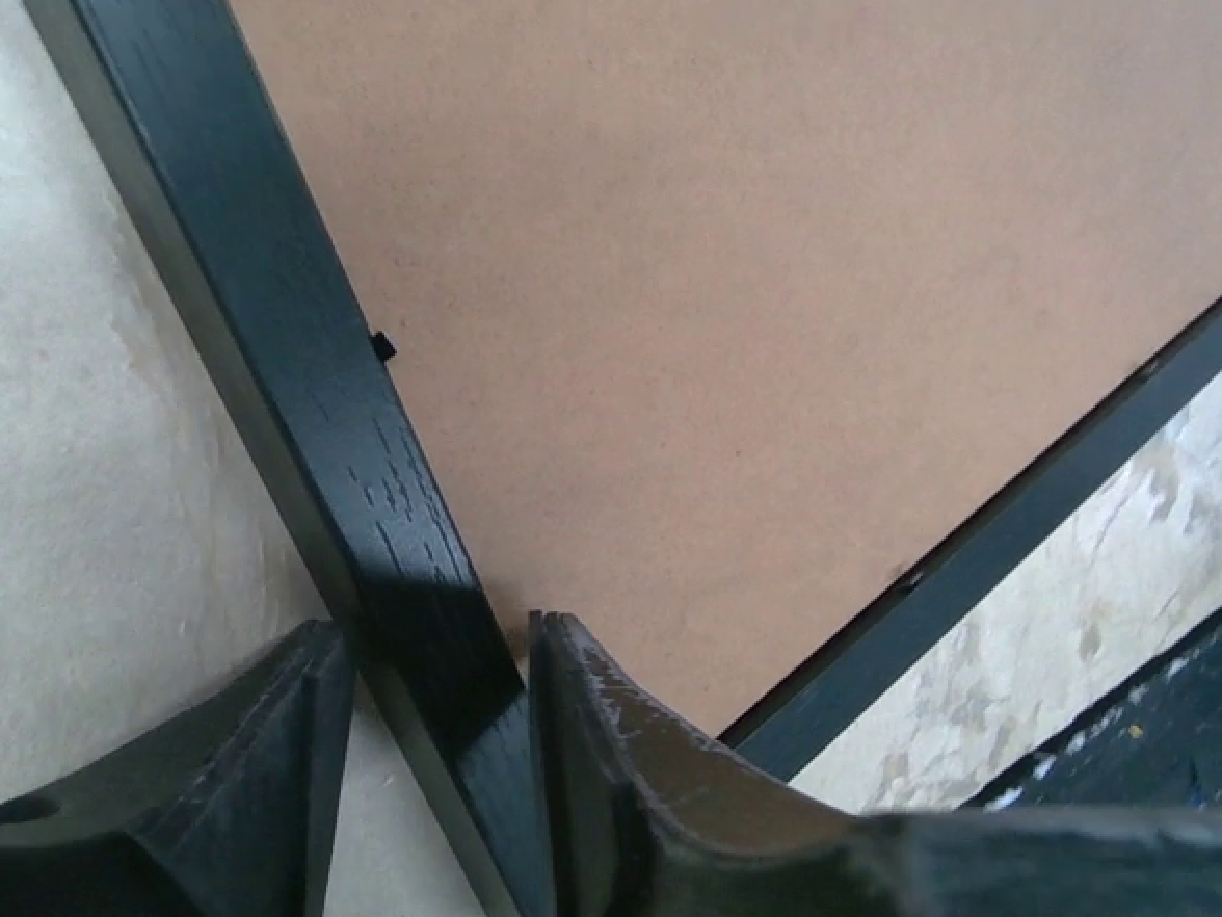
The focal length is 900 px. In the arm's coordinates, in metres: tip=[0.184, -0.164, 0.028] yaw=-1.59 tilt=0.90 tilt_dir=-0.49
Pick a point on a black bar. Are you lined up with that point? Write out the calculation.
Black bar: at (142, 36)
Where the gripper would land if it went straight down: (433, 630)
Error right in the image ≈ -0.047 m
Error up in the image ≈ 0.086 m
Image right, in the arm's axes = (cos(yaw), sin(yaw)) = (cos(-1.59), sin(-1.59)) = (-0.019, -1.000)
Image up, in the arm's axes = (-sin(yaw), cos(yaw)) = (1.000, -0.019)
Move = error right * image right + error up * image up = -0.047 * (-0.019, -1.000) + 0.086 * (1.000, -0.019) = (0.087, 0.045) m
Goal = tip + move = (0.184, -0.164) + (0.087, 0.045) = (0.271, -0.119) m
Distance to move = sqrt(0.087^2 + 0.045^2) = 0.098 m
Lined up (within 0.02 m)? 0.098 >= 0.02, so no
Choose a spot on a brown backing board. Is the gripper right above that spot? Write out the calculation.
Brown backing board: at (778, 233)
Where the gripper would land if it went straight down: (433, 630)
Error right in the image ≈ 0.082 m
Error up in the image ≈ 0.076 m
Image right, in the arm's axes = (cos(yaw), sin(yaw)) = (cos(-1.59), sin(-1.59)) = (-0.019, -1.000)
Image up, in the arm's axes = (-sin(yaw), cos(yaw)) = (1.000, -0.019)
Move = error right * image right + error up * image up = 0.082 * (-0.019, -1.000) + 0.076 * (1.000, -0.019) = (0.074, -0.083) m
Goal = tip + move = (0.184, -0.164) + (0.074, -0.083) = (0.258, -0.247) m
Distance to move = sqrt(0.074^2 + (-0.083)^2) = 0.111 m
Lined up (within 0.02 m)? 0.111 >= 0.02, so no
